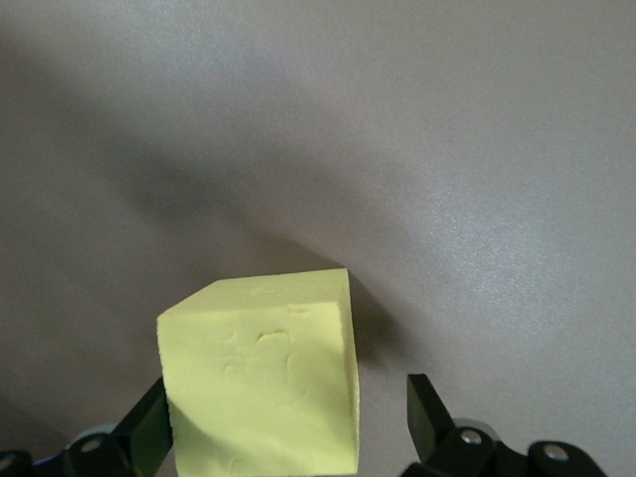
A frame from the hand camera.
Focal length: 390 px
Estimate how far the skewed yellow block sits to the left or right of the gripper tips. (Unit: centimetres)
1.0 cm to the left
